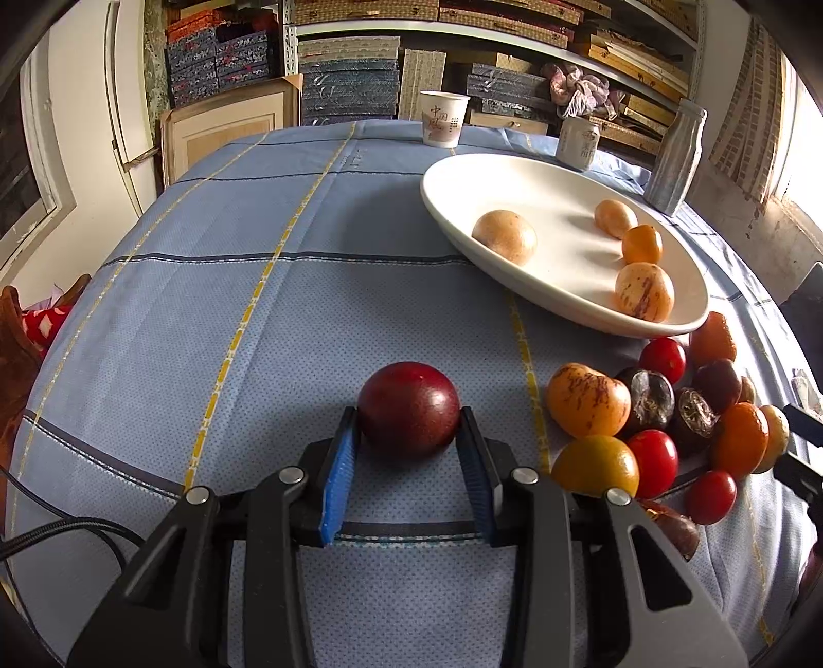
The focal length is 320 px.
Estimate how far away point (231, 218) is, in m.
0.24
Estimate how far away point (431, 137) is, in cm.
39.4
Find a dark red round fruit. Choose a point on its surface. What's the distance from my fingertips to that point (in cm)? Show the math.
Where the fingertips would meet: at (406, 421), depth ≈ 13.1 cm
Dark red round fruit: at (409, 400), depth ≈ 10.3 cm
Ahead = object depth - fingertip depth = 10.3 - 13.1 = -2.8 cm
Right of the fingertips ≈ 0.1 cm
Down from the fingertips ≈ -1.4 cm
Straight-line distance = sqrt(ahead^2 + right^2 + down^2) = sqrt((-2.8)^2 + 0.1^2 + (-1.4)^2) = 3.1 cm
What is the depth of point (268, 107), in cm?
87.0
